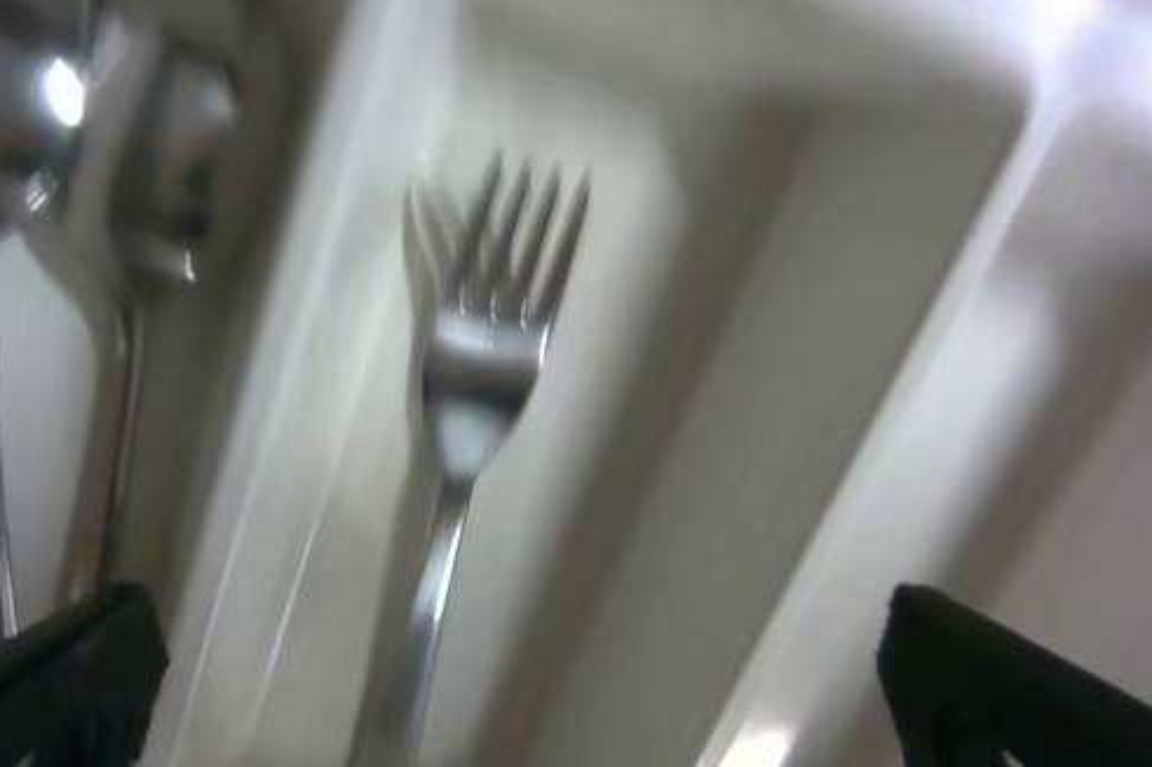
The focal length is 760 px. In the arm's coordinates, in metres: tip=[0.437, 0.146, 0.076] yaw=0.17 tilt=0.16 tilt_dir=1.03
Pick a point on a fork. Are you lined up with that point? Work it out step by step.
Fork: pixel (500, 301)
Where the gripper would land: (476, 392)
Error right in the picture ≈ 0.006 m
Error up in the picture ≈ 0.020 m
Picture right, in the arm's axes = (cos(yaw), sin(yaw)) = (cos(0.17), sin(0.17)) = (0.986, 0.169)
Picture up, in the arm's axes = (-sin(yaw), cos(yaw)) = (-0.169, 0.986)
Move = error right · picture right + error up · picture up = 0.006 · (0.986, 0.169) + 0.020 · (-0.169, 0.986) = (0.003, 0.021) m
Target = tip + move = (0.437, 0.146) + (0.003, 0.021) = (0.440, 0.167) m
Length of the move = √(0.003² + 0.021²) = 0.021 m
Lined up (within 0.02 m)? 0.021 ≥ 0.02, so no
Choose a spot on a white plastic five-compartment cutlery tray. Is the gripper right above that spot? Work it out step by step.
White plastic five-compartment cutlery tray: pixel (902, 371)
Where the gripper would land: (476, 392)
Error right in the picture ≈ 0.071 m
Error up in the picture ≈ 0.018 m
Picture right, in the arm's axes = (cos(yaw), sin(yaw)) = (cos(0.17), sin(0.17)) = (0.986, 0.169)
Picture up, in the arm's axes = (-sin(yaw), cos(yaw)) = (-0.169, 0.986)
Move = error right · picture right + error up · picture up = 0.071 · (0.986, 0.169) + 0.018 · (-0.169, 0.986) = (0.067, 0.030) m
Target = tip + move = (0.437, 0.146) + (0.067, 0.030) = (0.504, 0.176) m
Length of the move = √(0.067² + 0.030²) = 0.073 m
Lined up (within 0.02 m)? 0.073 ≥ 0.02, so no
